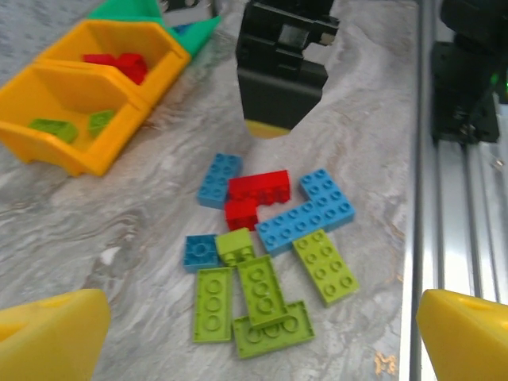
**After rotating this photo by 360 degrees, is the studded blue brick at x=225, y=168 to the right or left of the lime green brick at x=334, y=281?**
left

**If image x increased to the left instead, would the x of the lime green brick at x=334, y=281 minus the x of the studded blue brick at x=225, y=168 be negative or positive?**
negative

**Scanning this photo from bottom to top, which do you reach first, the studded blue brick at x=225, y=168 or the lime green brick at x=334, y=281?**
the lime green brick

